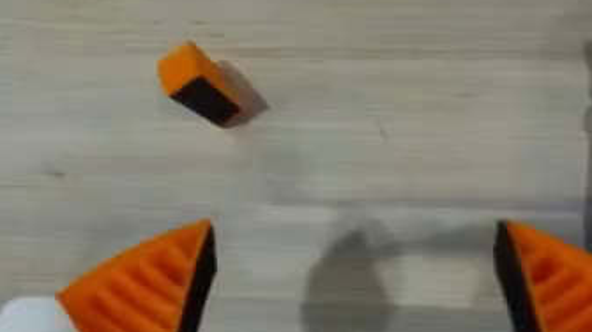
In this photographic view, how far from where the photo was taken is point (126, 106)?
16.30 inches

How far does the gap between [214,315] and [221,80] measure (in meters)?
0.14

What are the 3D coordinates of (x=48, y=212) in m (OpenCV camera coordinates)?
(-0.153, 0.030, 0.414)

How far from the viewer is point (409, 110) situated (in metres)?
0.39

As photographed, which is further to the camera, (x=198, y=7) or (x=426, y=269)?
(x=198, y=7)

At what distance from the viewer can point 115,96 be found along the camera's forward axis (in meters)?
0.42

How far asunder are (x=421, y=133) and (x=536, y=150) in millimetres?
68

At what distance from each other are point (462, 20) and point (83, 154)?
0.809ft

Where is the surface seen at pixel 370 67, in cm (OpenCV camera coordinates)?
(4.5, -5.9, 39.1)

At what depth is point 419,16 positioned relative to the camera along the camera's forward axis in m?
0.39

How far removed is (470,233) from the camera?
1.215ft

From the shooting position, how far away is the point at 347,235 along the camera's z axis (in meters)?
0.38

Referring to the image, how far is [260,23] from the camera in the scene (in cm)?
40.6

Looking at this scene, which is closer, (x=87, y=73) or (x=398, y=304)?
(x=398, y=304)

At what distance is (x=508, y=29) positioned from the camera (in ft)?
1.25

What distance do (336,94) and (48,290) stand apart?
216 mm

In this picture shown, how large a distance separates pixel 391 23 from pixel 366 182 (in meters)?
0.10

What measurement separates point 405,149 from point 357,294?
9.1cm

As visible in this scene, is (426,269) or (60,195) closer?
(426,269)

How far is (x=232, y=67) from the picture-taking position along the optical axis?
406 millimetres

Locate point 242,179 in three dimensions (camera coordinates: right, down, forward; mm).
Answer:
(-32, 8, 397)
